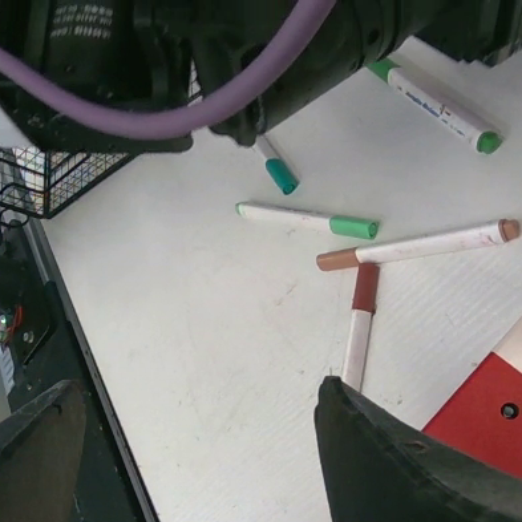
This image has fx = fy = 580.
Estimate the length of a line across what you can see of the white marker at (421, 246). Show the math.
Physical span ≈ 12.3 cm
Edge pixels: (317, 266), (519, 228)
Span in pixels = √((519 − 317)² + (266 − 228)²) = 206 px
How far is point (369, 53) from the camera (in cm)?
23.3
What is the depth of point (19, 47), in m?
0.232
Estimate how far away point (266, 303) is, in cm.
42.2
